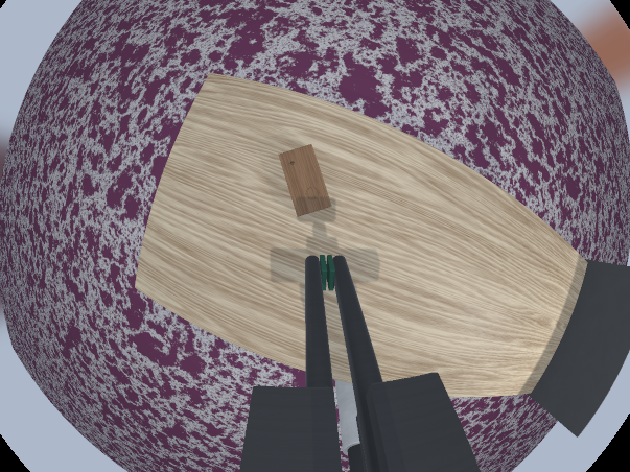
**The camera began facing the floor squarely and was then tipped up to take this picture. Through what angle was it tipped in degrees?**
4 degrees

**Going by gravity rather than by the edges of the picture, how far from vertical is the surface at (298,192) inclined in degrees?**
90 degrees

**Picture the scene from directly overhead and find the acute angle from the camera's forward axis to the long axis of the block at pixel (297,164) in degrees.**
18 degrees

